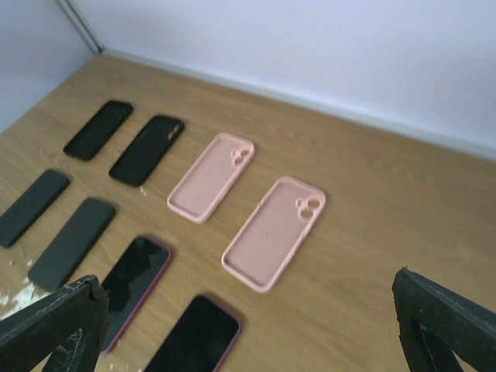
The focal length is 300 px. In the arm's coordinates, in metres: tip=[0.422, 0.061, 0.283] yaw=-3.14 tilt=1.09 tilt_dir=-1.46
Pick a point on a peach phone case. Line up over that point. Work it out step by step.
Peach phone case: pixel (205, 184)
Going straight down, the gripper lands at: (305, 368)
Offset right in the image ≈ -0.125 m
Offset up in the image ≈ 0.246 m
Image right, in the arm's axes = (cos(yaw), sin(yaw)) = (cos(-3.14), sin(-3.14)) = (-1.000, -0.002)
Image up, in the arm's axes = (-sin(yaw), cos(yaw)) = (0.002, -1.000)
Move = offset right × image right + offset up × image up = -0.125 × (-1.000, -0.002) + 0.246 × (0.002, -1.000) = (0.125, -0.246) m
Target = tip + move = (0.422, 0.061) + (0.125, -0.246) = (0.547, -0.185) m
Distance to move = √(0.125² + (-0.246)²) = 0.276 m
Already lined up (within 0.02 m)? 0.276 ≥ 0.02, so no
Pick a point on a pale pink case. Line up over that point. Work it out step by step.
Pale pink case: pixel (259, 253)
Going straight down, the gripper lands at: (305, 368)
Offset right in the image ≈ -0.045 m
Offset up in the image ≈ 0.128 m
Image right, in the arm's axes = (cos(yaw), sin(yaw)) = (cos(-3.14), sin(-3.14)) = (-1.000, -0.002)
Image up, in the arm's axes = (-sin(yaw), cos(yaw)) = (0.002, -1.000)
Move = offset right × image right + offset up × image up = -0.045 × (-1.000, -0.002) + 0.128 × (0.002, -1.000) = (0.045, -0.128) m
Target = tip + move = (0.422, 0.061) + (0.045, -0.128) = (0.467, -0.067) m
Distance to move = √(0.045² + (-0.128)²) = 0.136 m
Already lined up (within 0.02 m)? 0.136 ≥ 0.02, so no
